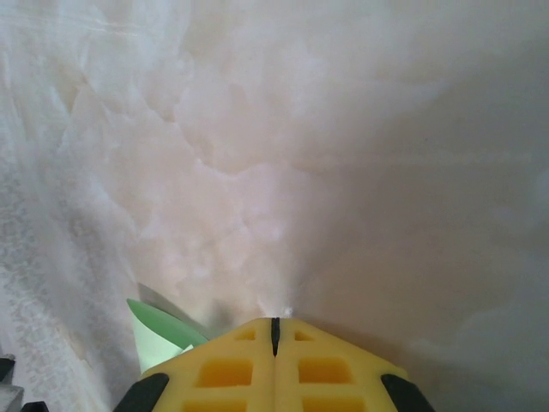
The scene depth at pixel (264, 342) is 8 centimeters.
The scene depth at pixel (119, 30) is 12 centimeters.
The scene depth at pixel (400, 209) is 7 centimeters.
